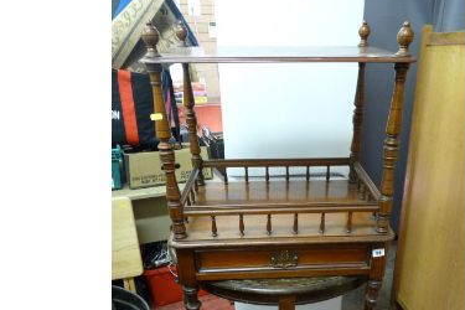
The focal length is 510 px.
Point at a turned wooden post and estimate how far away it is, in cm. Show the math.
Pixel: (164, 135)
Edges: (149, 21), (179, 237)
Size in pixels = √((179 - 149)² + (237 - 21)²) = 218 px
Physical size ≈ 52.0 cm
Distance = focal length × physical size / size in pixels = 510 × 52.0 / 218 = 121.7 cm
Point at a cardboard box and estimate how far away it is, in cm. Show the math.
Pixel: (153, 168)
Edges: (127, 171), (211, 169)
Size in pixels = √((211 - 127)² + (171 - 169)²) = 84 px
Physical size ≈ 33.1 cm
Distance = focal length × physical size / size in pixels = 510 × 33.1 / 84 = 201.0 cm
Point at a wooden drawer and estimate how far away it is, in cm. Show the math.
Pixel: (283, 258)
Edges: (196, 262), (370, 254)
Size in pixels = √((370 - 196)² + (262 - 254)²) = 174 px
Physical size ≈ 47.1 cm
Distance = focal length × physical size / size in pixels = 510 × 47.1 / 174 = 138.1 cm
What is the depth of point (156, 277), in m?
2.18
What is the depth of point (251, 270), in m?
1.38
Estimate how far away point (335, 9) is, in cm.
163.4
